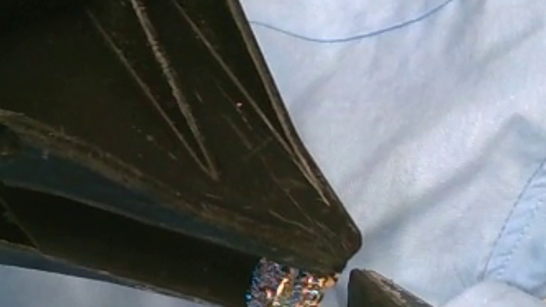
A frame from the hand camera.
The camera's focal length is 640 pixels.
Q: How far ahead, along the approach direction, is the light-blue garment near x=438, y=9 from the gripper fingers? Answer in a sentence.
A: The forward offset of the light-blue garment near x=438, y=9 from the gripper's fingertips along the gripper's axis is 124 mm.
Q: What is the lateral distance, with direction, from the gripper tips to the light-blue garment near x=438, y=9? Answer in a sentence.
A: The left-right offset of the light-blue garment near x=438, y=9 with respect to the end effector is 100 mm right.
